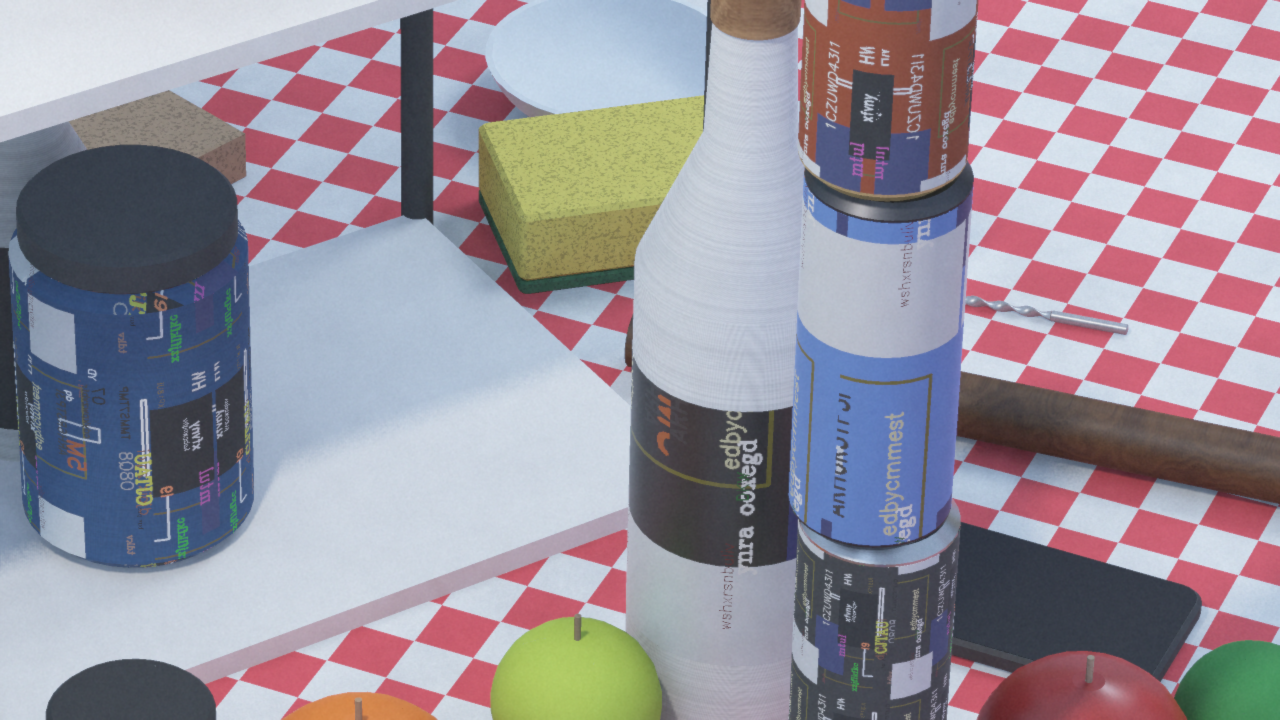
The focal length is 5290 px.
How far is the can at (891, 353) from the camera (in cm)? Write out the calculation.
Actual size ≈ 5.2 cm
Edge pixels: (796, 349), (961, 357)
Size in pixels = √((961 - 796)² + (357 - 349)²) = 165 px
Depth = focal length × actual size / size in pixels = 5290 × 5.2 / 165 = 166.7 cm
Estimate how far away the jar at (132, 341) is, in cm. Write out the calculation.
Actual size ≈ 15.5 cm
Edge pixels: (122, 145), (145, 566)
Size in pixels = √((145 - 122)² + (566 - 145)²) = 422 px
Depth = focal length × actual size / size in pixels = 5290 × 15.5 / 422 = 194.3 cm
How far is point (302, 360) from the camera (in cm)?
206.4
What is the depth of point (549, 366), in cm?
206.4
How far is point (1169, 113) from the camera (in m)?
2.25
